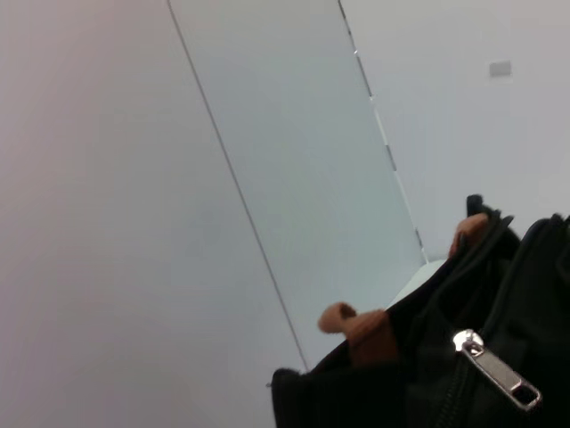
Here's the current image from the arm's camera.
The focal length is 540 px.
- Depth reading at pixel (x=139, y=217) (centimeters)? Leave out the unit.
= 53.1
- closer one? pixel (x=416, y=192) / pixel (x=157, y=316)
= pixel (x=157, y=316)
- Camera-to-pixel (x=177, y=265) range (centimeters)? Leave out the unit.
= 55.5
- Pixel (x=72, y=17) and pixel (x=243, y=355): which is further from the camera?
= pixel (x=243, y=355)
- At what distance from the camera does pixel (x=409, y=13) appear (centimeters)? Leave out the unit.
= 85.5
